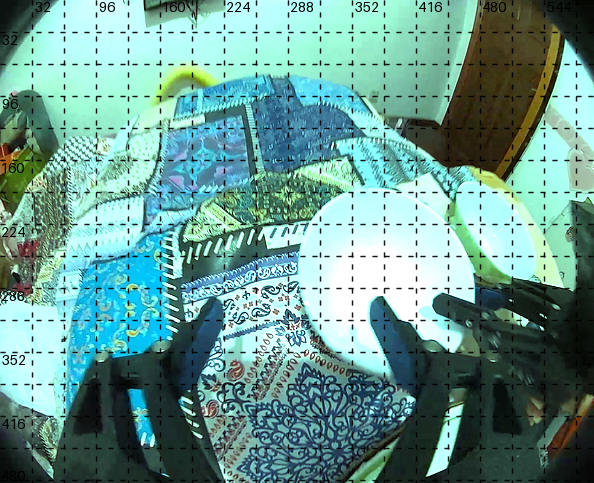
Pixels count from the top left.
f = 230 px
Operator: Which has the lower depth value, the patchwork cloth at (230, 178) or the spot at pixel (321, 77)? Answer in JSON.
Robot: {"value": "patchwork cloth at (230, 178)"}
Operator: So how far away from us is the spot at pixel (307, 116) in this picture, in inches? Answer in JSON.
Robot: {"value_in": 16.3}
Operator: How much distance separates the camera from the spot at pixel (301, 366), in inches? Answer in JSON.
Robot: {"value_in": 5.6}
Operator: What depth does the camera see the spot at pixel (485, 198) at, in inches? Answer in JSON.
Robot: {"value_in": 8.8}
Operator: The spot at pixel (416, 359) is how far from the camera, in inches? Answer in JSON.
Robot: {"value_in": 2.6}
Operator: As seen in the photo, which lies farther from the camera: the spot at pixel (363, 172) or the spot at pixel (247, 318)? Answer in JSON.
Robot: {"value": "spot at pixel (363, 172)"}
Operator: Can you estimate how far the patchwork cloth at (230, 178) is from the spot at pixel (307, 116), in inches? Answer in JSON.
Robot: {"value_in": 8.2}
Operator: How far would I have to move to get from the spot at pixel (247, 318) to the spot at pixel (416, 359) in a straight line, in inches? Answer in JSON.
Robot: {"value_in": 5.1}
